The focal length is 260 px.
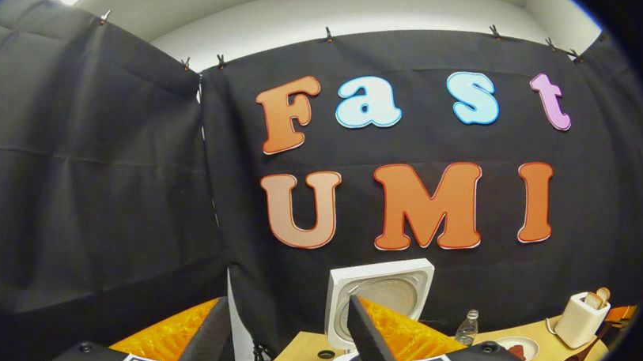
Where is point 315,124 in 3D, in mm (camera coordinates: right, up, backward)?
(-20, 242, -938)

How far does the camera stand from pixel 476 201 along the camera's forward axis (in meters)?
0.74

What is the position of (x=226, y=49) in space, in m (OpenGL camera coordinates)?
(-0.474, 0.815, -1.118)

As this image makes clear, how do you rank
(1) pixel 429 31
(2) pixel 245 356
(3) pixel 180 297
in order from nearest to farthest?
(3) pixel 180 297 < (1) pixel 429 31 < (2) pixel 245 356

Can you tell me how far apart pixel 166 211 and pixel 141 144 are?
28.5 cm

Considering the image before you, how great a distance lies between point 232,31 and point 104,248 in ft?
4.43

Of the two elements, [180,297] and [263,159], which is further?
[263,159]

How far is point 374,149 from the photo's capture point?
2.819 feet

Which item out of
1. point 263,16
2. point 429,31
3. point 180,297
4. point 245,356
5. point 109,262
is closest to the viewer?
point 109,262

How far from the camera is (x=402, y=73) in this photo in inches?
33.65

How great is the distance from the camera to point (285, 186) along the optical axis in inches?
37.89

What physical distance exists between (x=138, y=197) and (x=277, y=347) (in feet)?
3.39

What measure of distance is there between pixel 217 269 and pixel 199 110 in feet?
2.82

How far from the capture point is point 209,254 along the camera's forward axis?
925 millimetres

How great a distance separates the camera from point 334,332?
1.471 ft

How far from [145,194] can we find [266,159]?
1.636 ft

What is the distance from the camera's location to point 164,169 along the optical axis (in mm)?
795

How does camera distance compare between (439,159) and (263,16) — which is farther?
(263,16)

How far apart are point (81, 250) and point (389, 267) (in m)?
0.75

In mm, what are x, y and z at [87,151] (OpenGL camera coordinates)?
(-646, 112, -477)

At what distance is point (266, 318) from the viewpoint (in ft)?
3.29

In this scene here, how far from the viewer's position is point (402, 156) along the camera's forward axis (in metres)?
0.83

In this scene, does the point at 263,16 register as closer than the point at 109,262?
No
